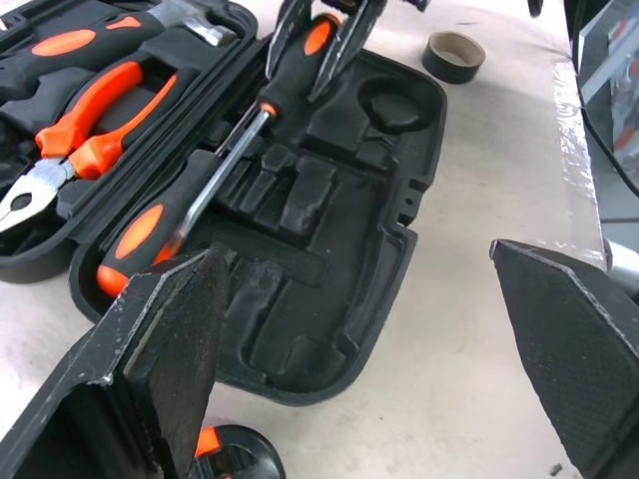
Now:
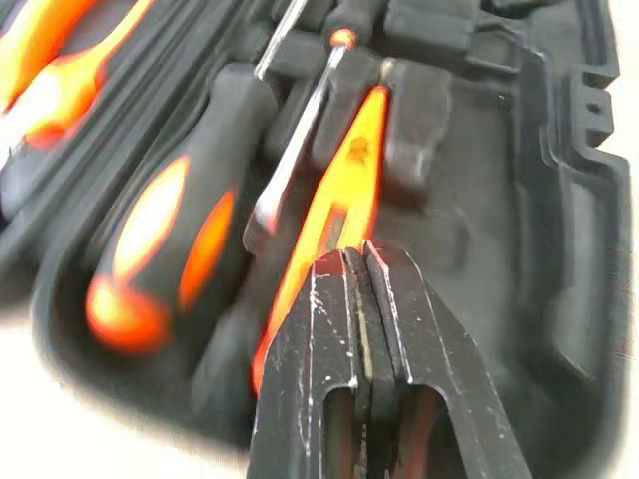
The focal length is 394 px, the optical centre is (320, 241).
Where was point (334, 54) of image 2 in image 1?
[268, 146]
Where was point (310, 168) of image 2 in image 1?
[238, 215]
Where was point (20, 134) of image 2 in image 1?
[70, 176]
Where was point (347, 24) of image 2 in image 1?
[280, 128]
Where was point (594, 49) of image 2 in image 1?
[427, 164]
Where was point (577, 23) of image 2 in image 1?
[425, 145]
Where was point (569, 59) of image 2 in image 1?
[413, 167]
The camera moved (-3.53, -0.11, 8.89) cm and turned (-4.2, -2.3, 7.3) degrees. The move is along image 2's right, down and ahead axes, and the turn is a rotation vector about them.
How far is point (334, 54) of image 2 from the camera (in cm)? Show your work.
Match in image 1: (268, 146)
Lens distortion: small
Corrected for the turn = (268, 146) rotated by (4.2, 2.3, -7.3) degrees = (269, 122)
Shift in y = 122 − 54 = 68 px
Pixels from centre = 122 − 241 = -119 px
Depth = (focal length × move down − pixels from centre × move ahead) / shift = (394 × (-0.11) − (-119) × 8.89) / 68 = (-43.34 − (-1057.91)) / 68 = 1014.57 / 68 = 14.9 cm
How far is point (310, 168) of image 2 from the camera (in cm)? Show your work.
Match in image 1: (238, 215)
Lens distortion: small
Corrected for the turn = (238, 215) rotated by (4.2, 2.3, -7.3) degrees = (249, 196)
Shift in x = 249 − 310 = -61 px
Pixels from centre = 249 − 320 = -71 px
Depth = (focal length × move right − pixels from centre × move ahead) / shift = (394 × (-3.53) − (-71) × 8.89) / (-61) = (-1390.82 − (-631.19)) / (-61) = -759.63 / (-61) = 12.5 cm
